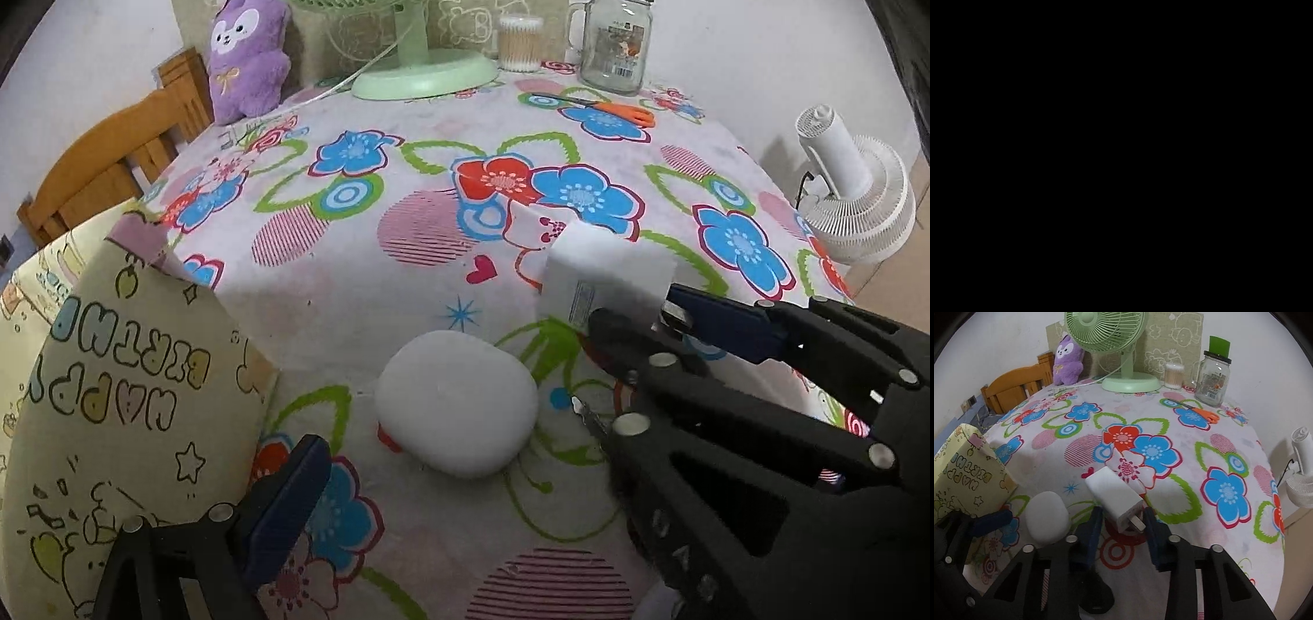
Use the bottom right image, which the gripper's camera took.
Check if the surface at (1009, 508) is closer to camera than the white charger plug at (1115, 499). No
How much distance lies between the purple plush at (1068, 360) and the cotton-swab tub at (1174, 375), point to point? The Euclidean distance from the purple plush at (1068, 360) to the cotton-swab tub at (1174, 375) measures 34.2 cm.
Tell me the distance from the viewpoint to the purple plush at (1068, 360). The z-distance from the camera to the purple plush at (1068, 360) is 35.3 cm.
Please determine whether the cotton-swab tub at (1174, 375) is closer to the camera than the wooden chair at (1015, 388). Yes
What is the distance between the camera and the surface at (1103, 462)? In this image, the depth of the surface at (1103, 462) is roughly 17.9 cm.
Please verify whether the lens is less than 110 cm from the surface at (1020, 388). Yes
